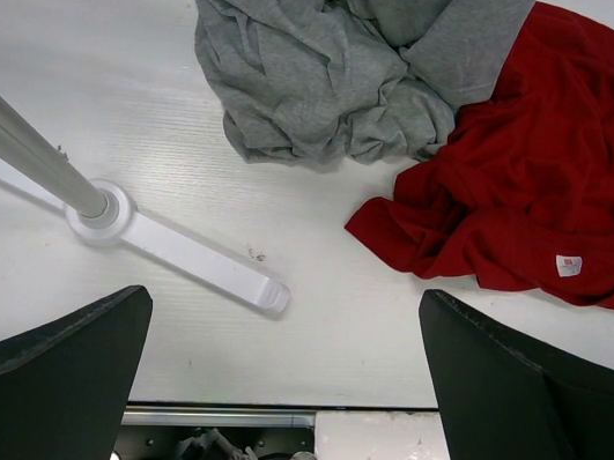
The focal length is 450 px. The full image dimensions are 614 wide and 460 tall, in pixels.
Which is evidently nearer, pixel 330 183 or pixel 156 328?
pixel 156 328

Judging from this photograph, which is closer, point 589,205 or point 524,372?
point 524,372

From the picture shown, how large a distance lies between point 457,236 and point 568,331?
0.651 feet

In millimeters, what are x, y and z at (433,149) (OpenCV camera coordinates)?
(129, -82, 467)

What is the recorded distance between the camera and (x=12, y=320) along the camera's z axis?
398 millimetres

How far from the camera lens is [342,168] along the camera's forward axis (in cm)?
46.6

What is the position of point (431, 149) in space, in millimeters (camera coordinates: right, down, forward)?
(128, -82, 467)

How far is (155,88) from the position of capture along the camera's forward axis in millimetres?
448

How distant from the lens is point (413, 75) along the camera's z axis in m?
0.44

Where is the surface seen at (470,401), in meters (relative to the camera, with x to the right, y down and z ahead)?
(0.038, 0.040, 0.103)

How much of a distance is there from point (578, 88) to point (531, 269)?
0.22 meters

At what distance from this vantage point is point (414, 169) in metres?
0.45

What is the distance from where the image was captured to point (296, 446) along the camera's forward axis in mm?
417

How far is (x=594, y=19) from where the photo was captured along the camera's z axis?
1.774ft

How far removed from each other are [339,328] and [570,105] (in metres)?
0.36

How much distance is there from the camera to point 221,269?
412 mm

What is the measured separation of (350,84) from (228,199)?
6.18 inches

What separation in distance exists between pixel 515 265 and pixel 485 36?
20.7 centimetres

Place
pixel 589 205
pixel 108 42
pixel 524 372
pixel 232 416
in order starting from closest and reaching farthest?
pixel 524 372 → pixel 232 416 → pixel 108 42 → pixel 589 205

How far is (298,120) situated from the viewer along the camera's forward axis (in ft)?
1.38

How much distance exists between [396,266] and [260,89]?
0.708 feet

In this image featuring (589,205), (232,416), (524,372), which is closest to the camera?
(524,372)

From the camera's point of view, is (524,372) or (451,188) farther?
(451,188)
